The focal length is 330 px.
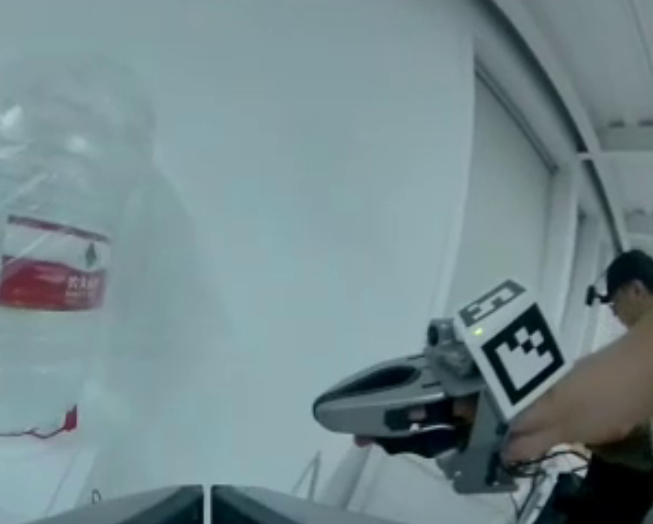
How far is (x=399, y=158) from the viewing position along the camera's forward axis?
1128mm

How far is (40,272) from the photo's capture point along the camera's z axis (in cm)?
27.2

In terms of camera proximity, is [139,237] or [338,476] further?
[338,476]

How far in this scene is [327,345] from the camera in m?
0.98

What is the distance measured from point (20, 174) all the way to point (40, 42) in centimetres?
50.4

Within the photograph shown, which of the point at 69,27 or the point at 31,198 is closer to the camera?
the point at 31,198

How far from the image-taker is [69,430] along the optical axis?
33.8cm

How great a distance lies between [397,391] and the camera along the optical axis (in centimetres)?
26.0

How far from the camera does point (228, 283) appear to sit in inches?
30.38

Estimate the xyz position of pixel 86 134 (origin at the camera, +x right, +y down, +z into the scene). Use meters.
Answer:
(-0.279, -0.172, 0.331)

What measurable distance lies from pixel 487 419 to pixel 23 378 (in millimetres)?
474

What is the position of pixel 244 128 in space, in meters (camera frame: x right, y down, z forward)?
(-0.182, -0.330, 0.783)

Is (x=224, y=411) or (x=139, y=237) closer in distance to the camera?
(x=139, y=237)

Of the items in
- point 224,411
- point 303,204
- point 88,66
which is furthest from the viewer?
point 303,204

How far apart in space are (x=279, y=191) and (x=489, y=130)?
62.83 inches

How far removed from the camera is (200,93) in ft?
2.33

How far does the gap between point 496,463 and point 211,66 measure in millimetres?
881

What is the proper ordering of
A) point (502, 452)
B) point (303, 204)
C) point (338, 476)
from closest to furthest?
point (502, 452), point (303, 204), point (338, 476)

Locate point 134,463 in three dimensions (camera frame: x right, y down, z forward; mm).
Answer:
(-445, 502, 625)

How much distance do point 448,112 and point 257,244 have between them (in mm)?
963

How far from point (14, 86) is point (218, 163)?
0.50 m

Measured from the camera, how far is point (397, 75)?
3.684 feet

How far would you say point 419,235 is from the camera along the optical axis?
1210 millimetres
